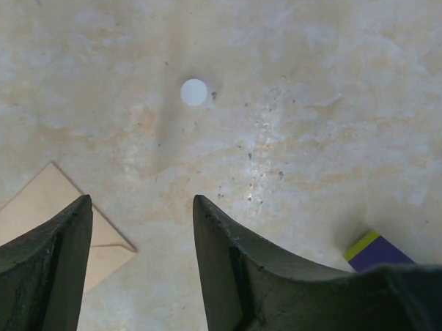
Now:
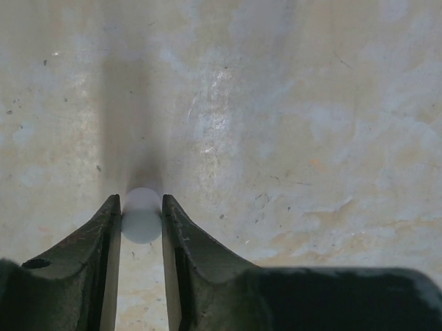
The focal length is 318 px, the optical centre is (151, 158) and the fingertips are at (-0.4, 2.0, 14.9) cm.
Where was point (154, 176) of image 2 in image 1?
[200, 70]
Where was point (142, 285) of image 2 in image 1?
[188, 157]
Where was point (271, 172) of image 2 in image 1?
[280, 71]
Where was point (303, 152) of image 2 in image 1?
[302, 58]
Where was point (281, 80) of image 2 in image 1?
[285, 7]
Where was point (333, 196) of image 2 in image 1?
[326, 93]
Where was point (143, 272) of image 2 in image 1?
[188, 147]
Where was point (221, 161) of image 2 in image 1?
[245, 61]
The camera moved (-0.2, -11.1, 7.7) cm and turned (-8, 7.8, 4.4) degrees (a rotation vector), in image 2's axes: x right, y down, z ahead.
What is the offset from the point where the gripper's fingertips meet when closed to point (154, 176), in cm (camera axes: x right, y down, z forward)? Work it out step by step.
In image 1: (200, 70)
Lens distortion: small
With the camera's turn undone = (200, 70) rotated by (8, -7.8, -4.4) degrees = (149, 19)
Disparity in y = 19 - 176 = -157 px
Pixels from centre = 19 - 158 = -139 px
Depth = (focal length · move down - pixels from centre · move ahead) / disparity = (318 · (-11.1) - (-139) · 7.7) / (-157) = (-3529.8 - (-1070.3)) / (-157) = -2459.5 / (-157) = 15.7 cm
Right of the camera = (x - centre x) · depth / focal length = (154 - 151) · 15.7 / 318 = 0.1 cm
Down from the camera = (y - centre y) · depth / focal length = (176 - 158) · 15.7 / 318 = 0.9 cm
From the fingertips = (right, down, depth) - fingertips = (0.1, 0.9, 15.7) - (-0.4, 2.0, 14.9) = (0.5, -1.1, 0.8) cm
Between the fingers? maybe
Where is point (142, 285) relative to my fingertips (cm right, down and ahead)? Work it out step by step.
In image 1: (188, 157)
Lens distortion: small
With the camera's turn undone = (188, 157) rotated by (8, -7.8, -4.4) degrees = (143, 111)
Disparity in y = 111 - 285 = -174 px
Pixels from centre = 111 - 158 = -47 px
Depth = (focal length · move down - pixels from centre · move ahead) / disparity = (318 · (-11.1) - (-47) · 7.7) / (-174) = (-3529.8 - (-361.9)) / (-174) = -3167.9 / (-174) = 18.2 cm
Right of the camera = (x - centre x) · depth / focal length = (142 - 151) · 18.2 / 318 = -0.5 cm
Down from the camera = (y - centre y) · depth / focal length = (285 - 158) · 18.2 / 318 = 7.3 cm
From the fingertips = (right, down, depth) - fingertips = (-0.5, 7.3, 18.2) - (-0.4, 2.0, 14.9) = (-0.1, 5.3, 3.3) cm
Between the fingers? no
